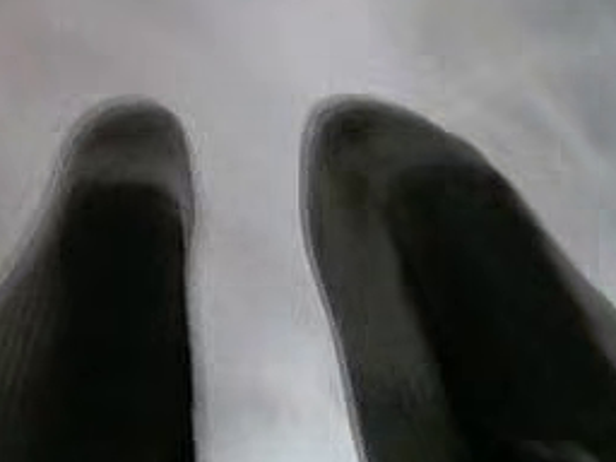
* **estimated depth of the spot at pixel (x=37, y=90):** 25.0 inches
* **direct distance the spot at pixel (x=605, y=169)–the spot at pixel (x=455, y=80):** 4.2 inches
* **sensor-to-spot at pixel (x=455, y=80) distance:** 25.5 inches
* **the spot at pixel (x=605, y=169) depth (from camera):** 25.5 inches
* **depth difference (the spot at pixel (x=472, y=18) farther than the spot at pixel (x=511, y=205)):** 22.2 inches
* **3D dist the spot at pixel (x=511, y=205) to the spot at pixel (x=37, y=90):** 23.3 inches
